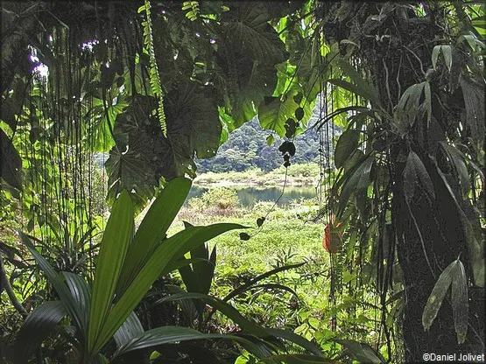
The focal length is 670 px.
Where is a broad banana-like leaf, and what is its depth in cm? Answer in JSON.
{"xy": [246, 322], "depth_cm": 264.0}
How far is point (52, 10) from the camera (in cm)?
279.4
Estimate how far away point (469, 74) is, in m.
2.261
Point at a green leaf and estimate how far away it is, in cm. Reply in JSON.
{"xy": [109, 269], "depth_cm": 244.2}
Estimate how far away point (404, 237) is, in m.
2.430
